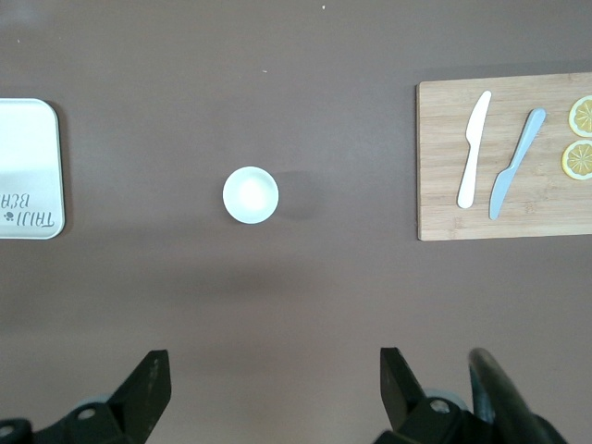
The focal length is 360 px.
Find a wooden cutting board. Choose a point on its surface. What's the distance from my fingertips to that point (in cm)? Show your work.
Where the fingertips would meet: at (274, 353), depth ≈ 16.4 cm
Wooden cutting board: at (548, 203), depth ≈ 54.4 cm
Ahead = object depth - fingertip depth = 54.4 - 16.4 = 38.0 cm
Right of the fingertips ≈ 39.4 cm
Down from the fingertips ≈ -9.1 cm
Distance = sqrt(ahead^2 + right^2 + down^2) = sqrt(38.0^2 + 39.4^2 + (-9.1)^2) = 55.5 cm
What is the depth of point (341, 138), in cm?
55.2
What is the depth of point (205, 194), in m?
0.569
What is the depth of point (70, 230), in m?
0.582
